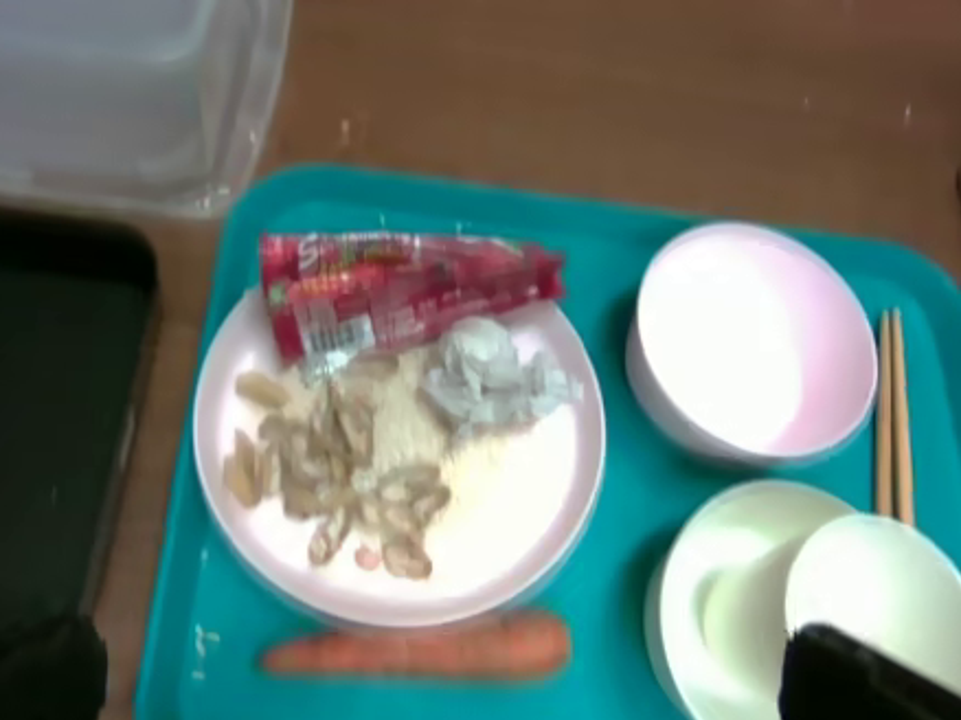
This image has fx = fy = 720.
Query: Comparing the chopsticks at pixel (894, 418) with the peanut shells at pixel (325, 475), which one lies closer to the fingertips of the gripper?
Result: the peanut shells
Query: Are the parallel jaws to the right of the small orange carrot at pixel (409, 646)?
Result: yes
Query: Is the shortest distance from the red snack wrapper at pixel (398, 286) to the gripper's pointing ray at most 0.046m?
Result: yes
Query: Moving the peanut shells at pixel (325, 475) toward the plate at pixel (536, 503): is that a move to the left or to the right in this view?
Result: right
